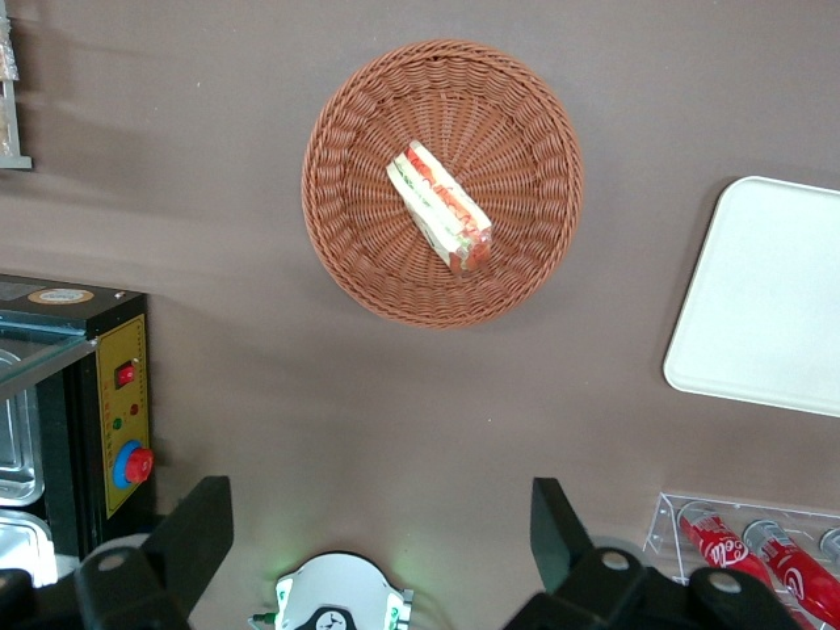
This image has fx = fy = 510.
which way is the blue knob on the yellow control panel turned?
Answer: The big knob on the yellow panel is red, with only a blue ring around its base, and its turn position isn't clear.
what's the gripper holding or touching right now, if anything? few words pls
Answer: nothing, it's empty
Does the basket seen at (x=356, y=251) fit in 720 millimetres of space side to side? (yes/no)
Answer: yes
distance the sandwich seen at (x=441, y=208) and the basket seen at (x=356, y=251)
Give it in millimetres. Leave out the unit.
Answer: 138
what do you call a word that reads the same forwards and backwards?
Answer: It's called a palindrome.
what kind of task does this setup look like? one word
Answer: packing
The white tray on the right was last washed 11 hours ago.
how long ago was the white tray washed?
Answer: 11 hours ago
